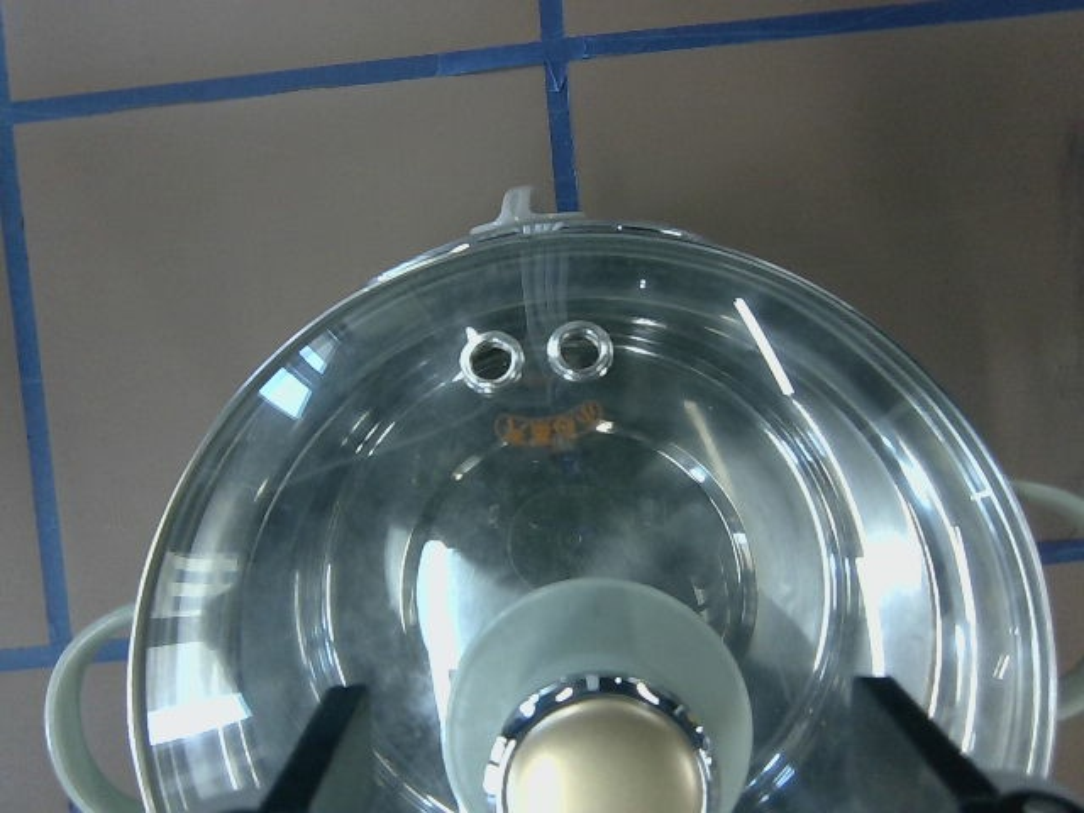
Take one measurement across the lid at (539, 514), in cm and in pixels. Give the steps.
Real span ≈ 22.2 cm
Endpoints: (165, 516), (1019, 512)
Span in the image = √((1019 - 165)² + (516 - 512)²) = 854 px
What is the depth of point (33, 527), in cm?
34.2
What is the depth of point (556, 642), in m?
0.166
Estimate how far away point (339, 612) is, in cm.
27.1
